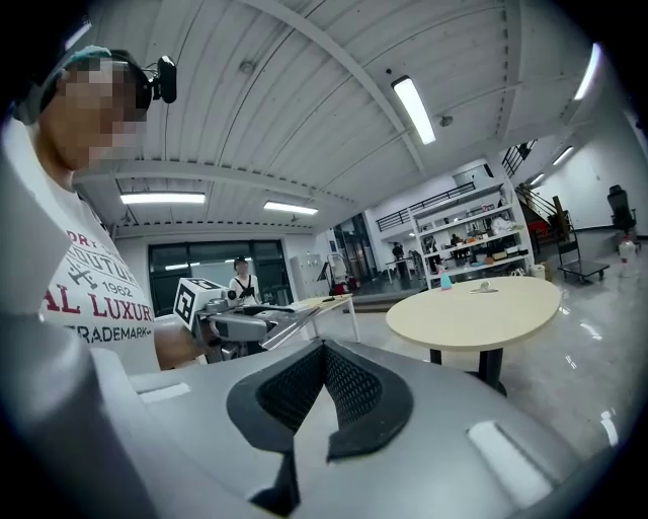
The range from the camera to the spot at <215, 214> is 2.7 m.
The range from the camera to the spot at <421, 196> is 4.9 m.
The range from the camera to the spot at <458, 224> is 2.1 m.
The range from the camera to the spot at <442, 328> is 0.5 m.
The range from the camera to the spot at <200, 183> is 1.8 m.
